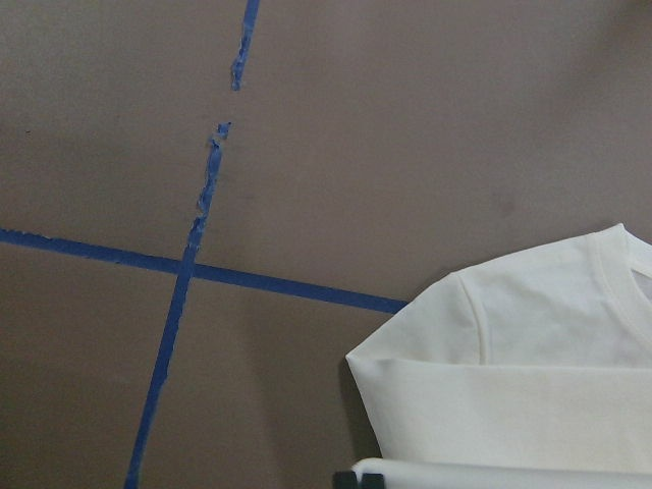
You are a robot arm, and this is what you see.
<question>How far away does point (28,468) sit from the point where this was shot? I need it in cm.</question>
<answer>30.1</answer>
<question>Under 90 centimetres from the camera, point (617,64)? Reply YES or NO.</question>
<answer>YES</answer>
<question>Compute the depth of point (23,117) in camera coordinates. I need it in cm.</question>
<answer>35.8</answer>
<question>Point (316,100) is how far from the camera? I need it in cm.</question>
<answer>36.9</answer>
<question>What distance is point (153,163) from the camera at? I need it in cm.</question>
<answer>35.2</answer>
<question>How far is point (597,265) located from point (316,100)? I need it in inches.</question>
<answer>9.5</answer>
